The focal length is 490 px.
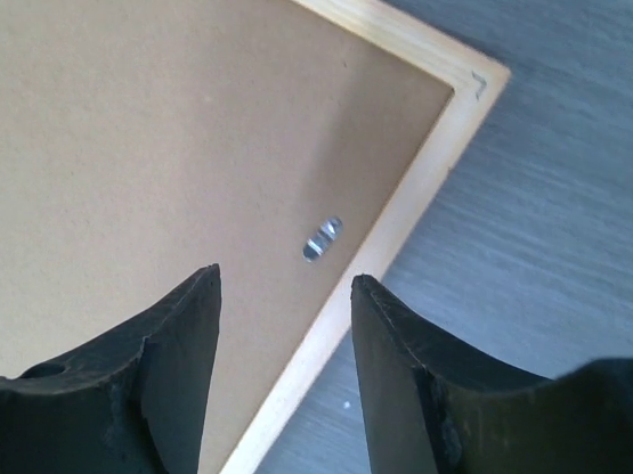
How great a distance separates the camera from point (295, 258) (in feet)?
0.773

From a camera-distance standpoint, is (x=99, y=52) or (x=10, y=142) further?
(x=10, y=142)

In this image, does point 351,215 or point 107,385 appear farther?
point 351,215

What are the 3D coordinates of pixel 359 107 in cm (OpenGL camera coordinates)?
(1.9, 5.6, -21.5)

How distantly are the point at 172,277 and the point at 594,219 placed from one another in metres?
0.195

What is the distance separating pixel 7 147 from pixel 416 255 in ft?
0.731

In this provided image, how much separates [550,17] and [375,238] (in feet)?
0.369

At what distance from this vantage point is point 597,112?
7.78 inches

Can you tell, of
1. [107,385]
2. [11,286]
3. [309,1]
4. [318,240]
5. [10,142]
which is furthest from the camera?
[11,286]

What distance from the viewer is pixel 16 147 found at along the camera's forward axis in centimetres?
25.6

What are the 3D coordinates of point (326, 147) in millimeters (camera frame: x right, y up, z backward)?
(4, 40, -221)

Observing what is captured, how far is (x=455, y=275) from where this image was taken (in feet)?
0.738

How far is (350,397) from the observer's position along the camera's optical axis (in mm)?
251

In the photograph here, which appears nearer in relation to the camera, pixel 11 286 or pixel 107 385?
pixel 107 385

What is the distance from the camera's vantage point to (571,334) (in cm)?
22.0

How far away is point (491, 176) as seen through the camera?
0.694ft

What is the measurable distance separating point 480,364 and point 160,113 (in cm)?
19.9

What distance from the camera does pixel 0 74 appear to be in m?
0.248

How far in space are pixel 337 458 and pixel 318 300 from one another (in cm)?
8.9

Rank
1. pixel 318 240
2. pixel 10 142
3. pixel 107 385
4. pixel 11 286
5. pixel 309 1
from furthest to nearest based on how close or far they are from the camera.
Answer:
1. pixel 11 286
2. pixel 10 142
3. pixel 318 240
4. pixel 309 1
5. pixel 107 385

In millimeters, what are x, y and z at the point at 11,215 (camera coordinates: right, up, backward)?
(-170, 12, -265)

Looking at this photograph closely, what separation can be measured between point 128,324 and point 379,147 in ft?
0.480

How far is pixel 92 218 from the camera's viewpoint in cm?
25.2
